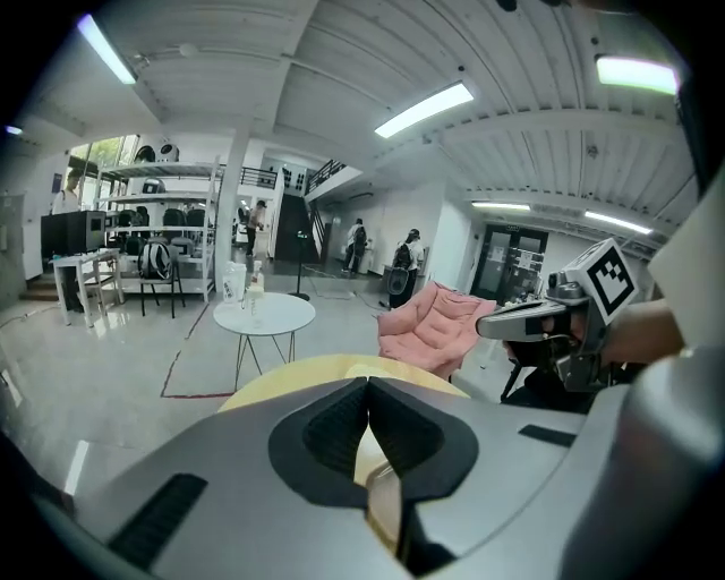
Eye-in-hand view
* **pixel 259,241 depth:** 471.2 centimetres
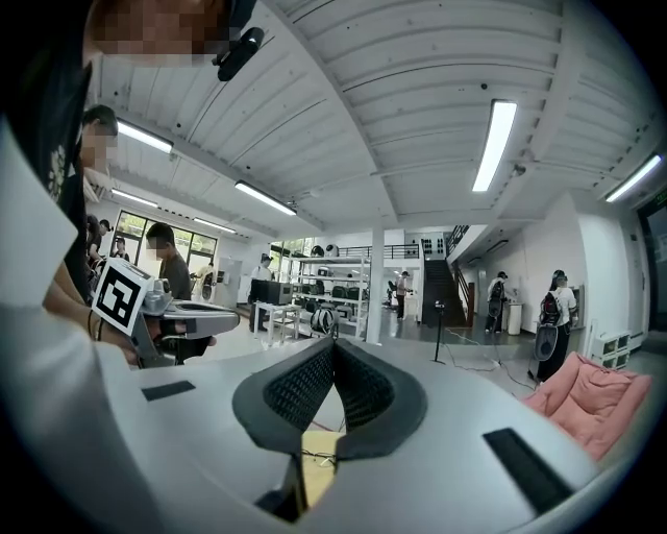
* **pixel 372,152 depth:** 166.3 centimetres
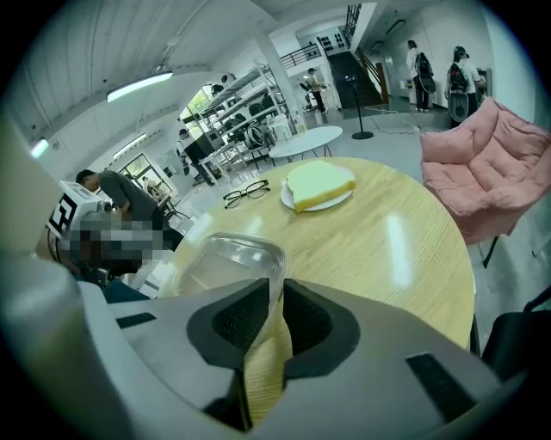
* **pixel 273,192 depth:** 32.4 centimetres
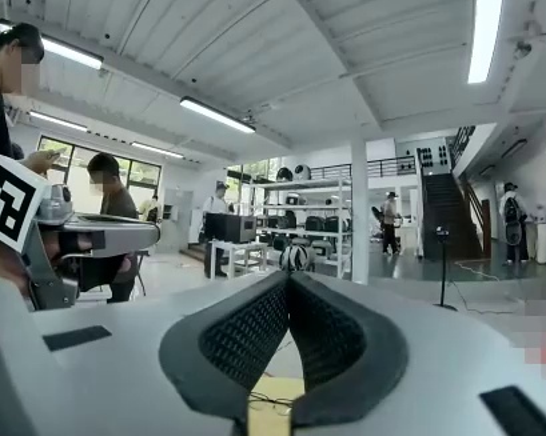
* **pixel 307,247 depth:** 313.6 centimetres
